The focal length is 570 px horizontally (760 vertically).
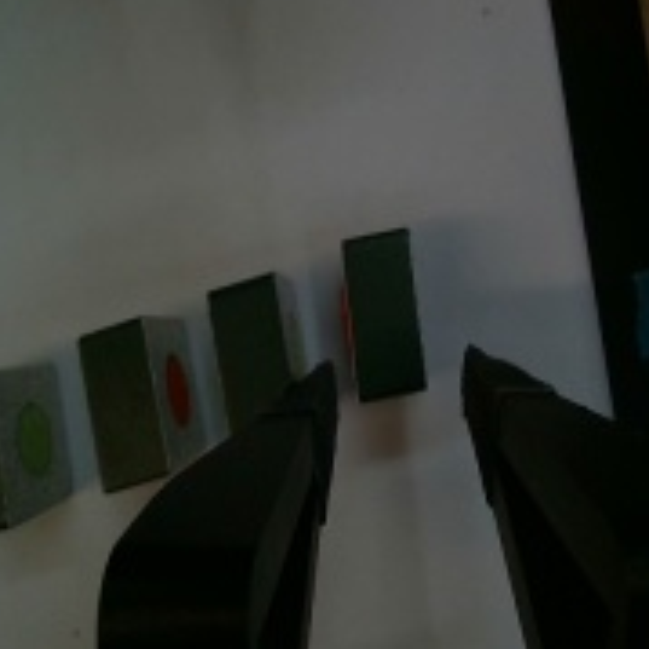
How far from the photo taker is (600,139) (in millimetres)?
195

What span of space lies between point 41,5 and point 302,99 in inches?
3.99

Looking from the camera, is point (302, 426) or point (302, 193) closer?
point (302, 426)

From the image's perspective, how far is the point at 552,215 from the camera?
7.76 inches

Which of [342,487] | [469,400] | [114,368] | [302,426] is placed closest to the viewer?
[302,426]

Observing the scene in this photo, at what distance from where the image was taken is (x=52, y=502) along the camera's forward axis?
0.201m

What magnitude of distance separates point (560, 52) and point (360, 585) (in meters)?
0.161

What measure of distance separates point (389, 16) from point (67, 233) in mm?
133

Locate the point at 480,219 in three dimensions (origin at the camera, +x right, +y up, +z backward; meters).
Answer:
(0.056, 0.028, -0.200)

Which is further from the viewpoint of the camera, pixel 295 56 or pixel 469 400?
pixel 295 56

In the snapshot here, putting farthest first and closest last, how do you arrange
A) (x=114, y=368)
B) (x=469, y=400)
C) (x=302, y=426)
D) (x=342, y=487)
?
(x=342, y=487) → (x=114, y=368) → (x=469, y=400) → (x=302, y=426)

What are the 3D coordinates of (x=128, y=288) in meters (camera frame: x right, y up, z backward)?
(-0.071, 0.010, -0.213)

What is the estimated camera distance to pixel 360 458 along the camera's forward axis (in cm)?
20.3

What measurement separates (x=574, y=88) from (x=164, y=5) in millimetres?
152

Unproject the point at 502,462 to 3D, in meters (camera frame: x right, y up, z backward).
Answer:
(0.039, -0.023, -0.122)

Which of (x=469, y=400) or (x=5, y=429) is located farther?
(x=5, y=429)

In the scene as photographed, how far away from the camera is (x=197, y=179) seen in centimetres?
21.1

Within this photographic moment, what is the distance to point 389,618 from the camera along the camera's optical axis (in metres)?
0.201

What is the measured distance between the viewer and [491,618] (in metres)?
0.197

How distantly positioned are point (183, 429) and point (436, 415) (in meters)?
0.087

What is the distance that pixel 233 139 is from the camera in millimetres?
210

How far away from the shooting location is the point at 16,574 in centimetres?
21.5
